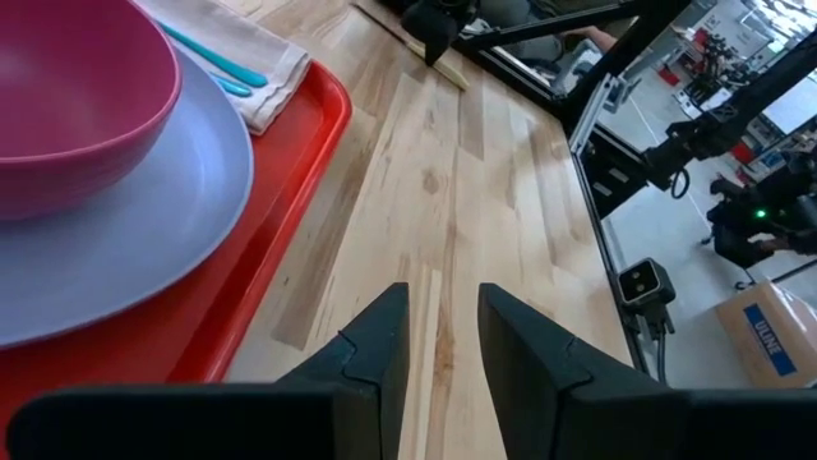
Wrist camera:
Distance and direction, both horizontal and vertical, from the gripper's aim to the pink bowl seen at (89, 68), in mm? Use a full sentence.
Lining up the fingers on the pink bowl seen at (89, 68) means moving them 189 millimeters left and 64 millimeters up.

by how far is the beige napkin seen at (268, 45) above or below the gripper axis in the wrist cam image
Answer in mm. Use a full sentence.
The up/down offset of the beige napkin seen at (268, 45) from the tool axis, in the gripper's frame, is 89 millimeters up.

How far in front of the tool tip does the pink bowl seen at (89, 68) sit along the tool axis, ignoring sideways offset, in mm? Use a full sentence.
The remaining forward travel before the fingers are even with the pink bowl seen at (89, 68) is 148 millimeters.

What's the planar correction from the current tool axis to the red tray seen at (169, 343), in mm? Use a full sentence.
The lateral and vertical move bringing the gripper in line with the red tray seen at (169, 343) is 133 millimeters left and 67 millimeters down.

